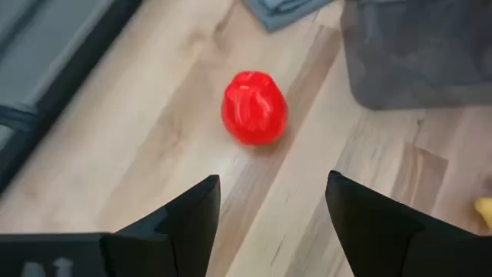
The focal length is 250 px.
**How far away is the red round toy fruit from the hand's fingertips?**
3.7 inches

